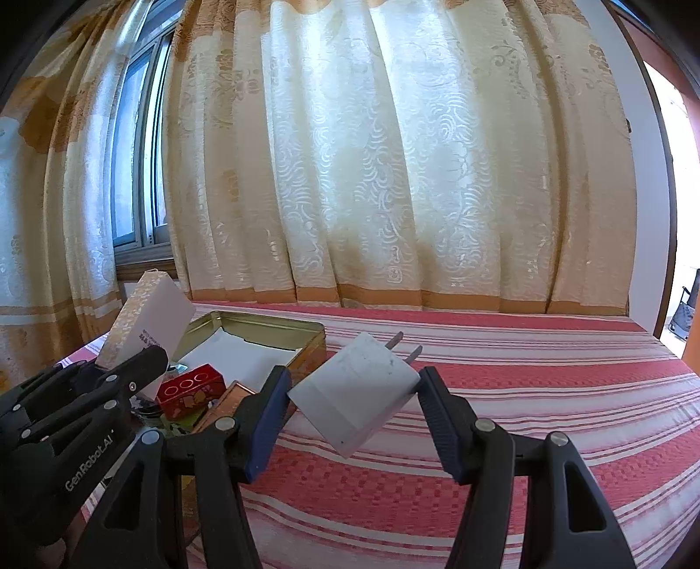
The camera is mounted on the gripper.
> How far is the white plug charger seen at (357, 389) from me, looking through this camera? I need it in inches.
4
> For my depth test, please say which of the point at (516, 215) and the red toy brick seen at (192, 387) is the farther object.
point at (516, 215)
> Between the white plug charger seen at (357, 389) and the red toy brick seen at (192, 387), how far is it? I need it in inches.
6
> Which is at a greater distance from the camera, the point at (288, 193) or the point at (570, 374)?
point at (288, 193)
> The point at (426, 475): less than 10 in from camera?
Yes.
